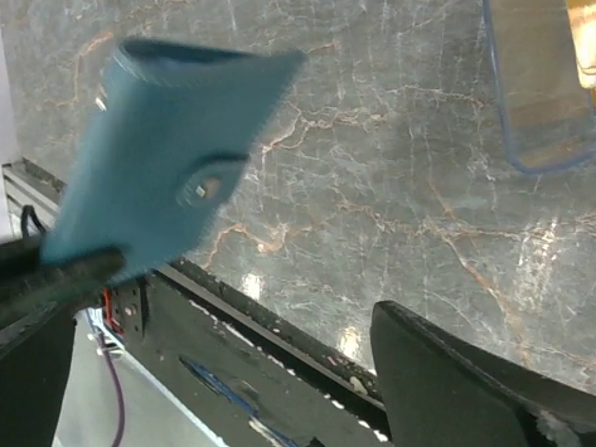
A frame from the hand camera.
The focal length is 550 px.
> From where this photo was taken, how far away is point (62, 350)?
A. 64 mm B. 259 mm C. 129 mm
C
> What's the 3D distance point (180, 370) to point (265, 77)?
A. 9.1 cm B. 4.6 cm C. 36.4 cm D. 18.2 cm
C
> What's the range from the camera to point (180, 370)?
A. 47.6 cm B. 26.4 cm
A
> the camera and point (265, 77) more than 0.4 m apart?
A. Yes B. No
B
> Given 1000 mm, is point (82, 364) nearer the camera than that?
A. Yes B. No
A
